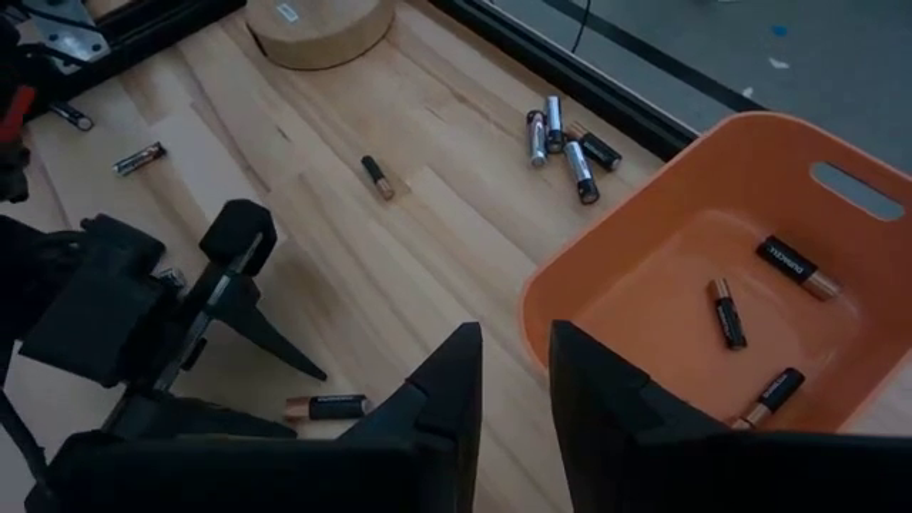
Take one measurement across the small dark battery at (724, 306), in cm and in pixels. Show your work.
Physical span ≈ 4.4 cm
Edges: (715, 279), (739, 349)
Apparent span = √((739 − 715)² + (349 − 279)²) = 74 px
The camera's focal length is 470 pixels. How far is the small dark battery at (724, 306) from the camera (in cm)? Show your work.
Distance from the camera = focal length × physical span ÷ apparent span = 470 × 4.4 ÷ 74 = 27.9 cm
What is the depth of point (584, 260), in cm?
25.2
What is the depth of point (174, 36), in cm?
48.3
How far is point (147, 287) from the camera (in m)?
0.220
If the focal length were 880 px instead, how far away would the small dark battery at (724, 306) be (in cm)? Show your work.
Distance from the camera = focal length × physical span ÷ apparent span = 880 × 4.4 ÷ 74 = 52.3 cm
